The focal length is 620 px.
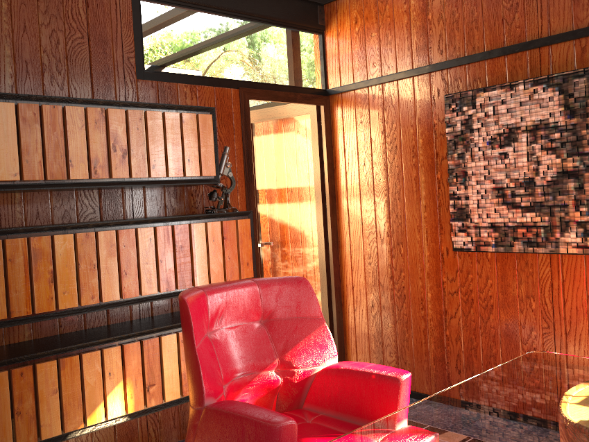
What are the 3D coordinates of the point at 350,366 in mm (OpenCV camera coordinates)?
(197, 513, 2182)

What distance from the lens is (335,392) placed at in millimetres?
2199

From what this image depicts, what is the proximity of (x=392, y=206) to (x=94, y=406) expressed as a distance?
2.02 metres

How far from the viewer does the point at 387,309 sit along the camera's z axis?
12.7 feet

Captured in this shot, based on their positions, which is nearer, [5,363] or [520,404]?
[520,404]

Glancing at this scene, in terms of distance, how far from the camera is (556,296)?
3032 mm

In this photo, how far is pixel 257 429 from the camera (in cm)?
171

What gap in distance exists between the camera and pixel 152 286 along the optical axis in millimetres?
2884

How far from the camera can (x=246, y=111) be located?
12.0 ft

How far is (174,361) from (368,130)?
1860 millimetres

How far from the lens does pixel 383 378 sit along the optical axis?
2.04 meters

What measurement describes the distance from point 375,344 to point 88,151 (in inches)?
86.1

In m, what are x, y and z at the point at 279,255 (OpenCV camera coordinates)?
(-0.11, 0.25, 4.42)

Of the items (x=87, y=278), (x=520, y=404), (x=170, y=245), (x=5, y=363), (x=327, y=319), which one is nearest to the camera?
(x=520, y=404)

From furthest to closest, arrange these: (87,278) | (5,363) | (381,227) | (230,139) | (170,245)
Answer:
1. (381,227)
2. (230,139)
3. (170,245)
4. (87,278)
5. (5,363)

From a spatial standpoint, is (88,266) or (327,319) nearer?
(88,266)

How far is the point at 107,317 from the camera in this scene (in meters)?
3.07

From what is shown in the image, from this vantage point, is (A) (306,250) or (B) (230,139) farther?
(A) (306,250)

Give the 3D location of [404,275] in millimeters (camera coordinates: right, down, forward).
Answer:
(673, 330, 3738)

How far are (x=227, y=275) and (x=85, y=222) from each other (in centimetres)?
74

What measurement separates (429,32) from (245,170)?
4.34ft

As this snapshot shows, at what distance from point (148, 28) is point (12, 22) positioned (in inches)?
27.3

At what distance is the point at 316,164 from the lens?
416 cm
